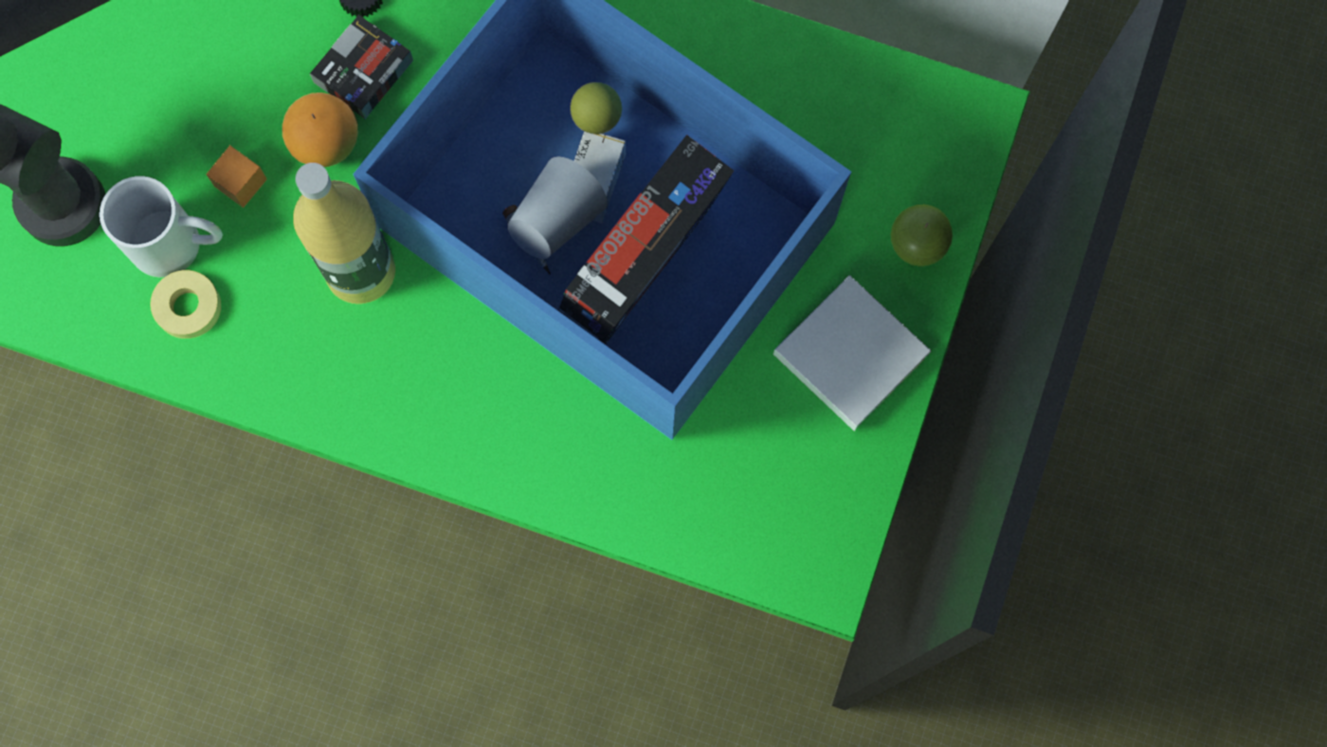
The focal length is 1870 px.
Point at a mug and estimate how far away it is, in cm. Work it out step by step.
Location: (146, 220)
Edges: (107, 193), (193, 259)
Span in pixels = √((193 - 107)² + (259 - 193)²) = 108 px
Real span ≈ 11.5 cm
Distance from the camera = focal length · real span / span in pixels = 1870 · 11.5 / 108 = 199.1 cm
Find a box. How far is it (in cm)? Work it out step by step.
Location: (645, 240)
Edges: (578, 325), (711, 153)
Span in pixels = √((711 - 578)² + (325 - 153)²) = 217 px
Real span ≈ 22.1 cm
Distance from the camera = focal length · real span / span in pixels = 1870 · 22.1 / 217 = 190.4 cm
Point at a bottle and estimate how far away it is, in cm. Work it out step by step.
Location: (342, 236)
Edges: (307, 248), (374, 215)
Span in pixels = √((374 - 307)² + (248 - 215)²) = 75 px
Real span ≈ 7.3 cm
Distance from the camera = focal length · real span / span in pixels = 1870 · 7.3 / 75 = 182.0 cm
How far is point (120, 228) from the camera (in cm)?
198.8
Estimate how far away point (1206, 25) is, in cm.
290.6
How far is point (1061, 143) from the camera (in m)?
2.122
